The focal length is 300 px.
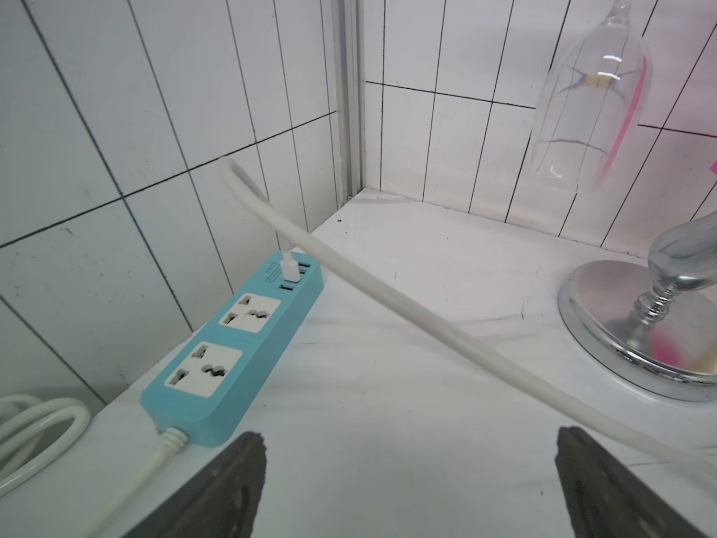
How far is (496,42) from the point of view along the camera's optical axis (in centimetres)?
33.7

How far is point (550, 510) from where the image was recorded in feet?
0.533

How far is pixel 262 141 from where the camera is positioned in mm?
354

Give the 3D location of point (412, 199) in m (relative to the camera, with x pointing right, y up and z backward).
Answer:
(0.092, 0.108, -0.492)

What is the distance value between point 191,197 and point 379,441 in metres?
0.257

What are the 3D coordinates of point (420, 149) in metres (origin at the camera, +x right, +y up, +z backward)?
(0.095, 0.168, -0.446)

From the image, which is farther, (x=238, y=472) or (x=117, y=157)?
(x=117, y=157)

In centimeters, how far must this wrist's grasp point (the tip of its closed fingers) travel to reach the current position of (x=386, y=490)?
11.0

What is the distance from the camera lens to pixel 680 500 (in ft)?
0.524

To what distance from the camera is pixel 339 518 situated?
0.169 m

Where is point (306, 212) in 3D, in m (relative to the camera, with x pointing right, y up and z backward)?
(-0.073, 0.078, -0.451)

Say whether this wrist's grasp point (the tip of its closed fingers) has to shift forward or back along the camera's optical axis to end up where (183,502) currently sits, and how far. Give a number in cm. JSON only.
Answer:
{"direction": "back", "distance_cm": 2.4}

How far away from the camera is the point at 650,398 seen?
0.207 m

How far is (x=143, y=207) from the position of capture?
0.266 m

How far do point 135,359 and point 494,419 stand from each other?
11.89 inches

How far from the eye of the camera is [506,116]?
368 mm

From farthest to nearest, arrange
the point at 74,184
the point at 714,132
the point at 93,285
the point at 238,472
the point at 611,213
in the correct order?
1. the point at 611,213
2. the point at 714,132
3. the point at 93,285
4. the point at 74,184
5. the point at 238,472

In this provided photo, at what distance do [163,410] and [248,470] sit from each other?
0.129 metres

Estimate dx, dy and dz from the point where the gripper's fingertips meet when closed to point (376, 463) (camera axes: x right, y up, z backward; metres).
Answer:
(0.000, -0.064, -0.094)

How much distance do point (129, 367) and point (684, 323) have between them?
488 mm

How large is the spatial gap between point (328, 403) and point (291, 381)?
33mm

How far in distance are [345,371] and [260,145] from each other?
254 millimetres

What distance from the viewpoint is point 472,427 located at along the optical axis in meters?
0.200

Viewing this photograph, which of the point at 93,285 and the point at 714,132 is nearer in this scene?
the point at 93,285

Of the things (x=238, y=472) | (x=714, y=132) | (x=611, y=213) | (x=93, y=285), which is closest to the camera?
(x=238, y=472)

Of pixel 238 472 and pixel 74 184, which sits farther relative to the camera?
pixel 74 184

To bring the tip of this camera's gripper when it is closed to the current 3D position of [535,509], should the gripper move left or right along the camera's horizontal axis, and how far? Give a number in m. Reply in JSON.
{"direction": "right", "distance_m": 0.091}
